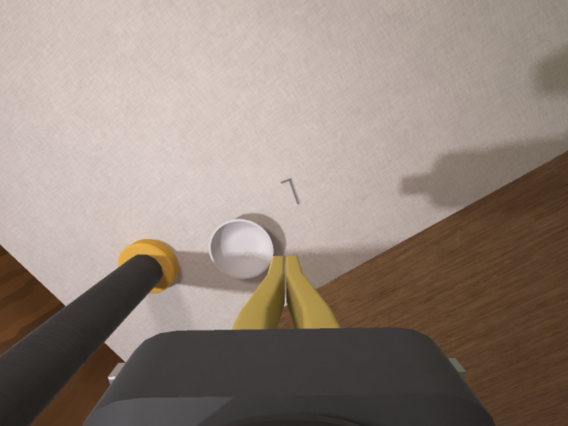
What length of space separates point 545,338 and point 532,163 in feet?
4.921

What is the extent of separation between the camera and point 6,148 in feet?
1.169

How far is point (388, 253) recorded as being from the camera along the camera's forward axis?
112.9cm

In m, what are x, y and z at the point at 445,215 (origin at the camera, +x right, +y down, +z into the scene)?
(0.237, 0.004, 0.359)

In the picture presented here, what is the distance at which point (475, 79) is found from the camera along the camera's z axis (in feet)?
1.007

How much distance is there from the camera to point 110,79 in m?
0.324

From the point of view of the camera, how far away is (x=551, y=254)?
1.099 m

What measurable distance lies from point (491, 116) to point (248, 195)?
0.340m

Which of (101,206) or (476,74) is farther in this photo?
(101,206)

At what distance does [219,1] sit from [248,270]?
35.4cm

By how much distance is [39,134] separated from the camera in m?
0.349

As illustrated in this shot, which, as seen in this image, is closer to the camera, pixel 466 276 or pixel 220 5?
pixel 220 5

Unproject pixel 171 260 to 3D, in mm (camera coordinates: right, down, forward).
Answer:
(-176, 75, 383)

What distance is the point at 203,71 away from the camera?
31.7 centimetres

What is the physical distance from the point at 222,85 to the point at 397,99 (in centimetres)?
22.9

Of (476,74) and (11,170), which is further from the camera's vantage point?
(11,170)

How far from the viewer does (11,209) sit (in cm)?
38.4
